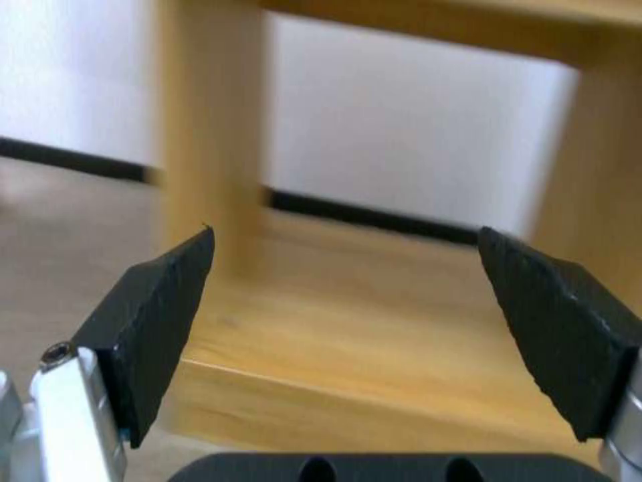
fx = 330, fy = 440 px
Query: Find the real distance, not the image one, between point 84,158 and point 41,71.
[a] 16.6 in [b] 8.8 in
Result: [b] 8.8 in
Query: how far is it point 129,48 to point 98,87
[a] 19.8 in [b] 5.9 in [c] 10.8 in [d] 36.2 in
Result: [b] 5.9 in
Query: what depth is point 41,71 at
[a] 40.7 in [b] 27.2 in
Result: [a] 40.7 in
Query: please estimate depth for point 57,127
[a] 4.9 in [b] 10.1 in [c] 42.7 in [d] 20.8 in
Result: [c] 42.7 in
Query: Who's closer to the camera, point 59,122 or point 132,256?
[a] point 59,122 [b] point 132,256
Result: [b] point 132,256
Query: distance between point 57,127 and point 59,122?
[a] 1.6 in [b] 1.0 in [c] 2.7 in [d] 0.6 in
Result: [d] 0.6 in
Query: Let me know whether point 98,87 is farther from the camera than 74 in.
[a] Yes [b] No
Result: [b] No
